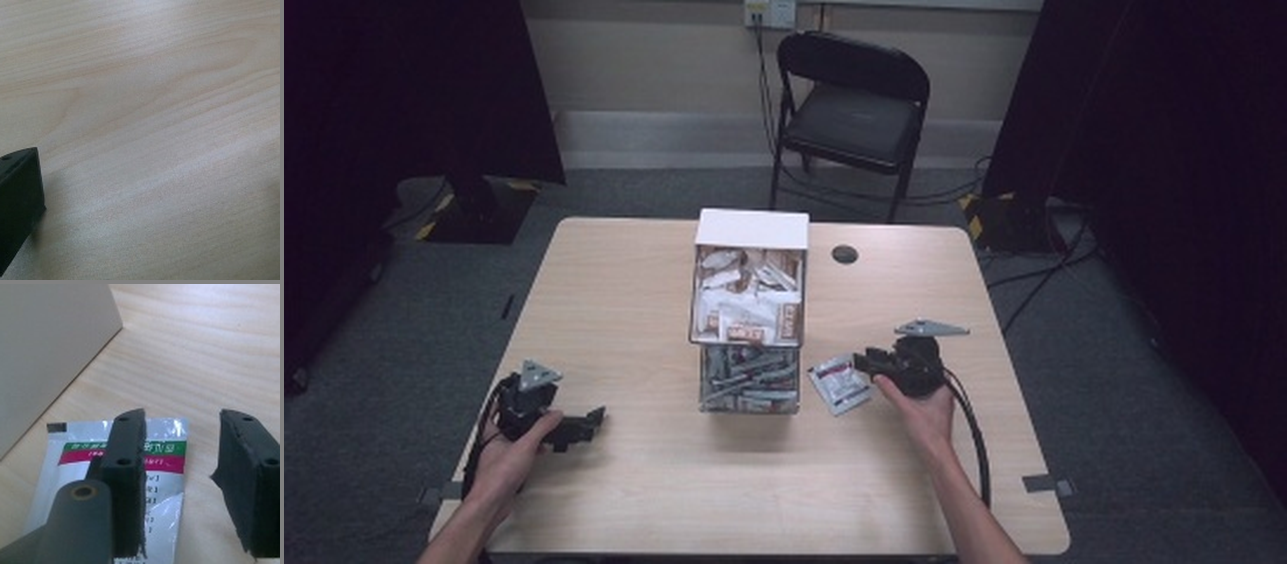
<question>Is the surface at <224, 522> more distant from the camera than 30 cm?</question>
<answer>nope</answer>
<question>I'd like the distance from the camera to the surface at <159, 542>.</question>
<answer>The surface at <159, 542> sits about 12.8 cm away.</answer>
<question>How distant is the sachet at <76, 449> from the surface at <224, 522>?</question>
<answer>approx 7.3 cm</answer>
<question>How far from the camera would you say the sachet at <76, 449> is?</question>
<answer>I'd say 15.7 cm.</answer>
